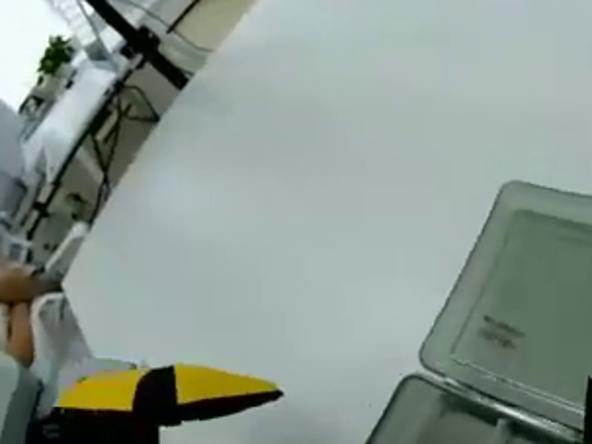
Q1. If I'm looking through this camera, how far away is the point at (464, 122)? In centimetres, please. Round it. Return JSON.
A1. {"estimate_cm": 29}

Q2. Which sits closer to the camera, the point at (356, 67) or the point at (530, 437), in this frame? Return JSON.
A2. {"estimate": "point at (530, 437)"}

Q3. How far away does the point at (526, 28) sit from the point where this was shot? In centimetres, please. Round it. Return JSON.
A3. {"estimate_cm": 29}

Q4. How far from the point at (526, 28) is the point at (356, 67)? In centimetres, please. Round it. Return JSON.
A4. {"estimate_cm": 18}

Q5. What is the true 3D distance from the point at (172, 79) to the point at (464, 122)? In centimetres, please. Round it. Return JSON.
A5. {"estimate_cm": 75}

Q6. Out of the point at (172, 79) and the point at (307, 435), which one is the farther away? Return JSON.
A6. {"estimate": "point at (172, 79)"}

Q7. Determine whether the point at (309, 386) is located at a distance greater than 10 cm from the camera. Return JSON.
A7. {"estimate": true}

